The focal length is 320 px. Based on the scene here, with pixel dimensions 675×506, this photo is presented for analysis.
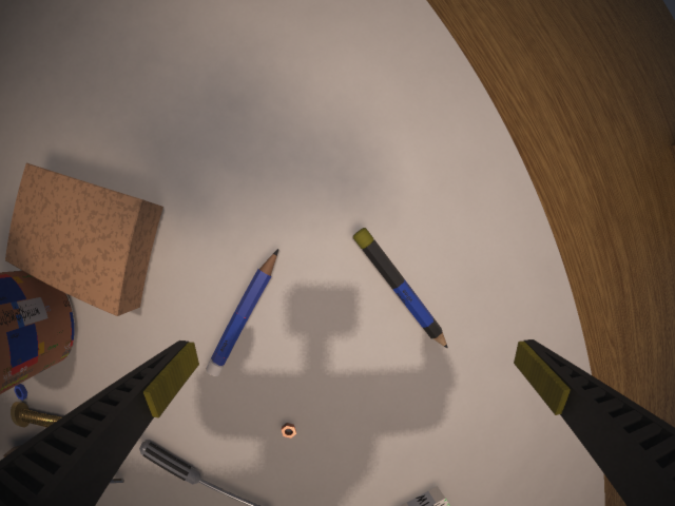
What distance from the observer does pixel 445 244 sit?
222 mm

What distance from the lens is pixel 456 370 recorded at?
0.739 feet

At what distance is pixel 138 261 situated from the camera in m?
0.18

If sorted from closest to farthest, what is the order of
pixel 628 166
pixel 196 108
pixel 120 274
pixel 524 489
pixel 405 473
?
pixel 120 274 < pixel 196 108 < pixel 405 473 < pixel 524 489 < pixel 628 166

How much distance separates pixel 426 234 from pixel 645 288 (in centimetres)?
168.1

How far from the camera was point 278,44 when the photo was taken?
0.667ft

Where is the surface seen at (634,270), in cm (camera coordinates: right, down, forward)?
(136.7, 8.3, 102.6)

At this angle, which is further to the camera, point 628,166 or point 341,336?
point 628,166

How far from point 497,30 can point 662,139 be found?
4.371ft

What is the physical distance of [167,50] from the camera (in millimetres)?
191

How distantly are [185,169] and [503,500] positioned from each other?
0.43 metres

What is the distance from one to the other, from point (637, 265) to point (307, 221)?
164.3cm

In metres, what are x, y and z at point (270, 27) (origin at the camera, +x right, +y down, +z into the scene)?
(-0.056, -0.172, 0.202)

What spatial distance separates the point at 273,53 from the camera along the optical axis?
0.20 meters

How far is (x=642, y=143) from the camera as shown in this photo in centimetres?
104.7

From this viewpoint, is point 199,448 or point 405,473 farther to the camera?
point 405,473

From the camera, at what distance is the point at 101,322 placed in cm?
18.8

